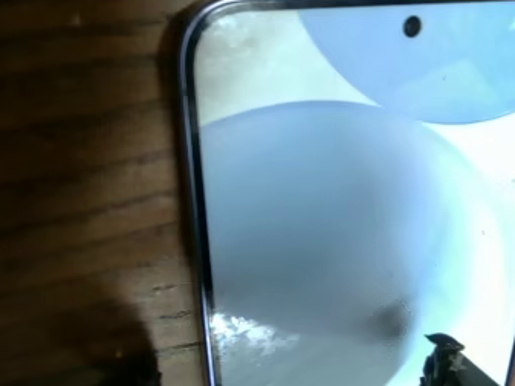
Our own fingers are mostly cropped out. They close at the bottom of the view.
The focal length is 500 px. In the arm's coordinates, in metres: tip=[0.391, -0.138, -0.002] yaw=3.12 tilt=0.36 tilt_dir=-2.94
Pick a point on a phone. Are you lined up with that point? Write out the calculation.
Phone: pixel (375, 99)
Going straight down, the gripper lands at: (264, 363)
Offset right in the picture ~ 0.019 m
Offset up in the picture ~ 0.051 m
Picture right, in the arm's axes = (cos(yaw), sin(yaw)) = (cos(3.12), sin(3.12)) = (-1.000, 0.022)
Picture up, in the arm's axes = (-sin(yaw), cos(yaw)) = (-0.022, -1.000)
Move = offset right * picture right + offset up * picture up = 0.019 * (-1.000, 0.022) + 0.051 * (-0.022, -1.000) = (-0.020, -0.051) m
Target = tip + move = (0.391, -0.138) + (-0.020, -0.051) = (0.371, -0.189) m
Length of the move = sqrt((-0.020)**2 + (-0.051)**2) = 0.055 m
Lined up (within 0.02 m)? 0.055 >= 0.02, so no
